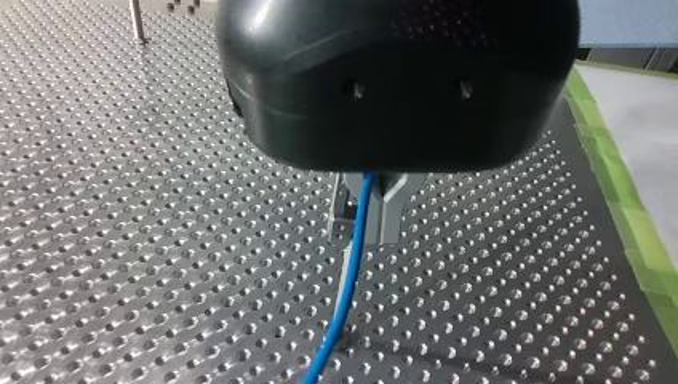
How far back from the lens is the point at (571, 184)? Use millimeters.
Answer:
506mm.
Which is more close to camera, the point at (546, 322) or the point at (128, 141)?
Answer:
The point at (546, 322).
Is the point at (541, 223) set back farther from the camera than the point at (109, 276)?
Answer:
Yep.
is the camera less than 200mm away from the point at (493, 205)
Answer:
Nope.
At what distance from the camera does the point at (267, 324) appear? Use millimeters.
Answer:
340mm.
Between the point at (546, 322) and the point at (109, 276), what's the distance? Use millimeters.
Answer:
329mm.
